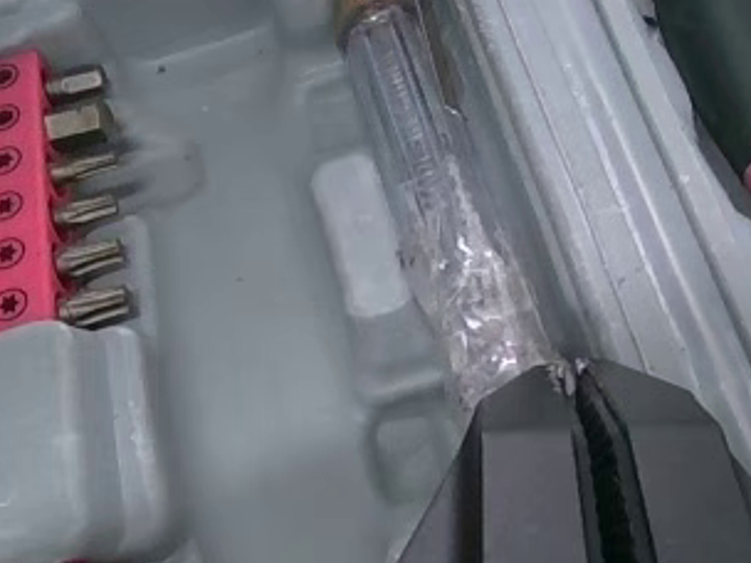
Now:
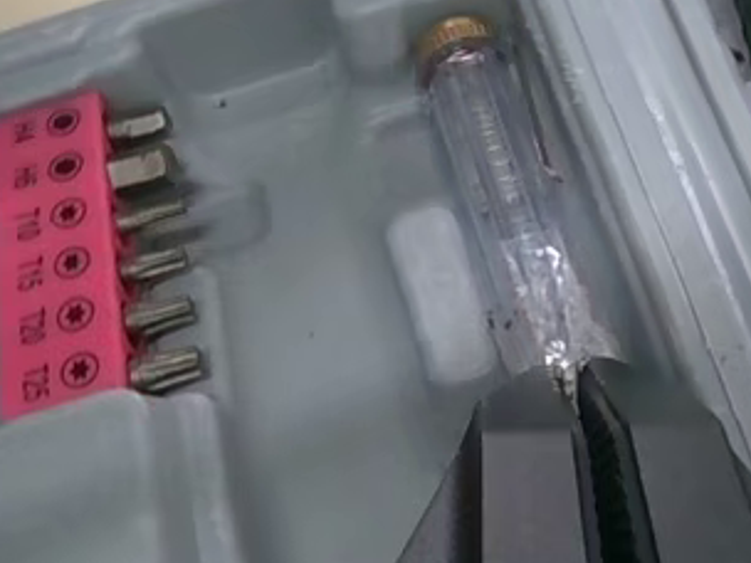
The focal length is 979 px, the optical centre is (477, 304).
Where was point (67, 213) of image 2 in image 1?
[3, 160]
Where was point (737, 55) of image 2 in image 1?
[647, 18]
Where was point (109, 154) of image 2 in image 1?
[47, 108]
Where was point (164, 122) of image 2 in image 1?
[101, 80]
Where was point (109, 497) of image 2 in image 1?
[34, 420]
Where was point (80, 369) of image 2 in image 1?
[9, 303]
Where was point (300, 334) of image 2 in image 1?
[226, 276]
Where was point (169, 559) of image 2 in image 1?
[89, 477]
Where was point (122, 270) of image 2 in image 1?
[55, 215]
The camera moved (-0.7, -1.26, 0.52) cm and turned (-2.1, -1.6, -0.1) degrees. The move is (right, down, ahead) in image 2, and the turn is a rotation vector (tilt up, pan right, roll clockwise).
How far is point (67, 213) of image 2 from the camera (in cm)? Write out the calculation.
In image 1: (3, 160)
Lens distortion: small
Corrected for the turn = (3, 160) rotated by (2.1, 1.6, 0.1) degrees = (34, 124)
Parallax in y = 124 - 213 = -89 px
Pixels from centre = 124 - 304 = -180 px
Depth = (focal length · move down - pixels from centre · move ahead) / parallax = (979 · (-1.26) - (-180) · 0.52) / (-89) = (-1233.54 - (-93.6)) / (-89) = -1139.94 / (-89) = 12.8 cm
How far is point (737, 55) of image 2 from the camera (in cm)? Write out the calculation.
In image 1: (647, 18)
Lens distortion: small
Corrected for the turn = (647, 18) rotated by (2.1, 1.6, 0.1) degrees = (678, -23)
Parallax in y = -23 - 55 = -78 px
Pixels from centre = -23 - 304 = -327 px
Depth = (focal length · move down - pixels from centre · move ahead) / parallax = (979 · (-1.26) - (-327) · 0.52) / (-78) = (-1233.54 - (-170.04)) / (-78) = -1063.5 / (-78) = 13.6 cm
